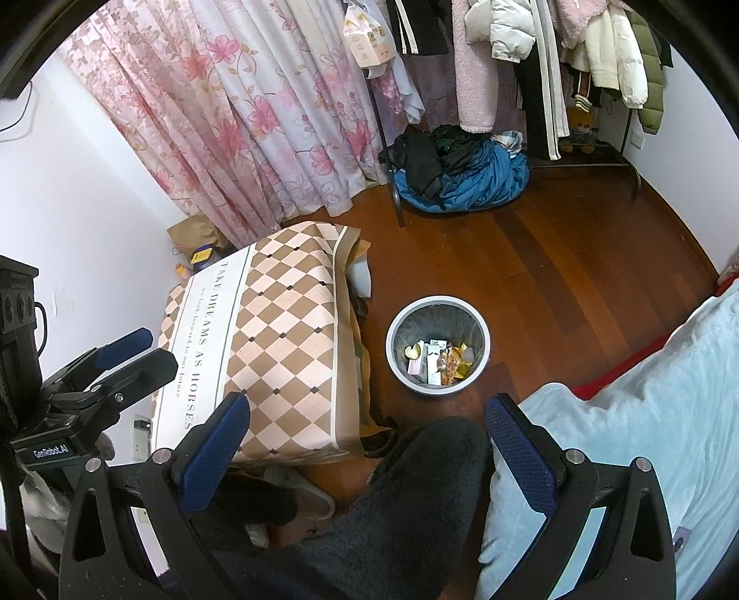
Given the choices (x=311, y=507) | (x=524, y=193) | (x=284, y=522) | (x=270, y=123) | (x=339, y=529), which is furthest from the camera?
(x=524, y=193)

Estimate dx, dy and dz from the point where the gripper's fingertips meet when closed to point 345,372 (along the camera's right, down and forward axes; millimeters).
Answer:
(-41, 71, 385)

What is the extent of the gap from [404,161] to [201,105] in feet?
2.90

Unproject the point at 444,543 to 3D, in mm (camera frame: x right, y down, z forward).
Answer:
(103, 306, 279)

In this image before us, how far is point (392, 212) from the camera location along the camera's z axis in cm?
128.5

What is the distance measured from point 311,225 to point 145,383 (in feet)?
2.20

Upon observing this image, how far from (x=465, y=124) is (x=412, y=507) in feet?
3.79

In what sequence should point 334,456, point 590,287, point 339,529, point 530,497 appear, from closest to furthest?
point 530,497, point 339,529, point 334,456, point 590,287

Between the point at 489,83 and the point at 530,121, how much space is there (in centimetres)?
23.2

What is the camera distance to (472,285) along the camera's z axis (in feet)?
3.24

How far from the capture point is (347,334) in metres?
0.58

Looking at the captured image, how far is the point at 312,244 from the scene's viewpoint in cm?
68.0

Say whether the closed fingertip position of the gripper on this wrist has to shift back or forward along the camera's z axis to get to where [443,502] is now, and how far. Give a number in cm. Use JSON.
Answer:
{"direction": "forward", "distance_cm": 18.1}

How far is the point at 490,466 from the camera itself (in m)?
0.36

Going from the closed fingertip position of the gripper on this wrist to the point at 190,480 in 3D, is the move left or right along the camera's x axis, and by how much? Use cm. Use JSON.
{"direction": "left", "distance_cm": 5.3}

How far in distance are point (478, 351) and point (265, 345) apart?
1.630 ft

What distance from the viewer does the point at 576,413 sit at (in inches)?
10.22

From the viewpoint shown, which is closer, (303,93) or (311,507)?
(311,507)

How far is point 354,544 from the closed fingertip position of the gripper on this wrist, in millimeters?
327

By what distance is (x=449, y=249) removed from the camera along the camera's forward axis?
109.0 cm

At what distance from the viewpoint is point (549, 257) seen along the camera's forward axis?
37.17 inches

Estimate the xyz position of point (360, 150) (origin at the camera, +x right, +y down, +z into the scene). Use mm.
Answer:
(-30, -790, 1221)

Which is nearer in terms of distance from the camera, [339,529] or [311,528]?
[339,529]

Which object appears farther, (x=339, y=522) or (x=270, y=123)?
(x=270, y=123)

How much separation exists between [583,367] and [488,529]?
0.75m

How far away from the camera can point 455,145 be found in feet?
3.08

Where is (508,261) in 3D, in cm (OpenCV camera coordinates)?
(54.3, -20.2, 99.0)
